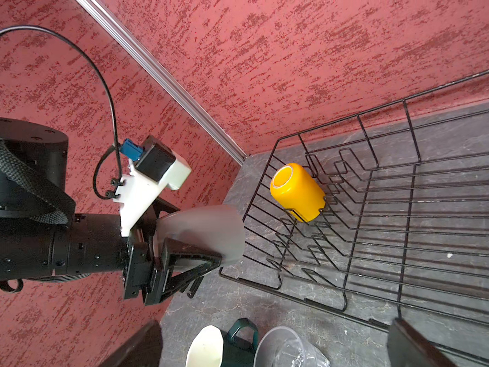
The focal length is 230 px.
Should a hand pushing the yellow mug toward the gripper rest on its right side, camera's view?
=> Yes.
Should an alarm that triggers when the yellow mug is left of the gripper in the camera view stay silent?
=> Yes.
